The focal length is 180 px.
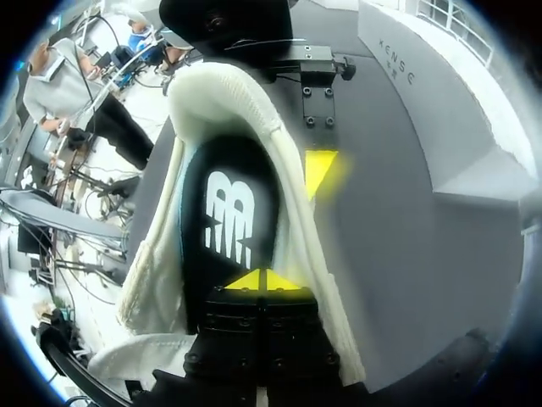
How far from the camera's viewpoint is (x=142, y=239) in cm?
18.9

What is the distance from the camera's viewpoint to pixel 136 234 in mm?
194

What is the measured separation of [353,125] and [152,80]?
11.087 feet

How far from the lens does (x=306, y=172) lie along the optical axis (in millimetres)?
107

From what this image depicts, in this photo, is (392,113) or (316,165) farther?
(392,113)

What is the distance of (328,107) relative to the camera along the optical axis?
96 mm

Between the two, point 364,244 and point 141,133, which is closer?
point 364,244

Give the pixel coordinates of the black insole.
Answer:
[229, 221]

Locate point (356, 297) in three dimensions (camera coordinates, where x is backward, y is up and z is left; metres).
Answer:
(-0.121, -0.077, -0.076)

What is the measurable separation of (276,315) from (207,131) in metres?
0.098

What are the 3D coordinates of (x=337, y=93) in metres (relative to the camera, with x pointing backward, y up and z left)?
(-0.179, 0.138, -0.090)

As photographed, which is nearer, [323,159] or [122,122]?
[323,159]

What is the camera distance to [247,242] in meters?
0.115

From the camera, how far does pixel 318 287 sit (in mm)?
74

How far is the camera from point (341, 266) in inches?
5.18

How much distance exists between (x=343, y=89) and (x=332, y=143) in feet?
0.491

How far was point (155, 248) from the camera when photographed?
0.078 metres

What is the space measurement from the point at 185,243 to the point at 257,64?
12.9cm
